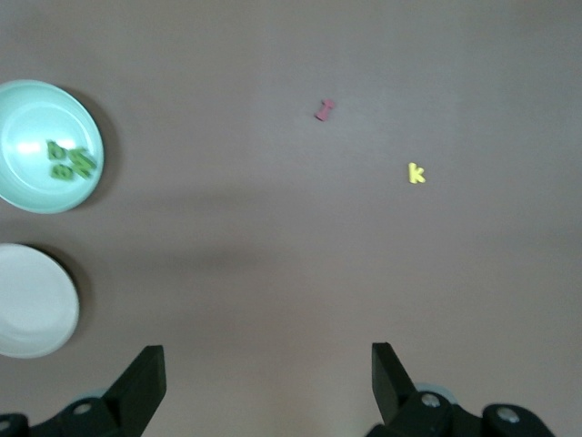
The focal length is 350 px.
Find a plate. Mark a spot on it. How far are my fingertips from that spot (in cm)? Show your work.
Where the fingertips would meet: pixel (269, 348), depth ≈ 16.4 cm
Plate: pixel (41, 114), depth ≈ 55.0 cm
Ahead = object depth − fingertip depth = 55.0 − 16.4 = 38.6 cm
Right of the fingertips ≈ -38.6 cm
Down from the fingertips ≈ -22.7 cm
Distance = √(ahead² + right² + down²) = √(38.6² + (-38.6)² + (-22.7)²) = 59.1 cm
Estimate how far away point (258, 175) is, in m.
0.578
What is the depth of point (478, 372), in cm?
64.9
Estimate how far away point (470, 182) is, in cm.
58.6
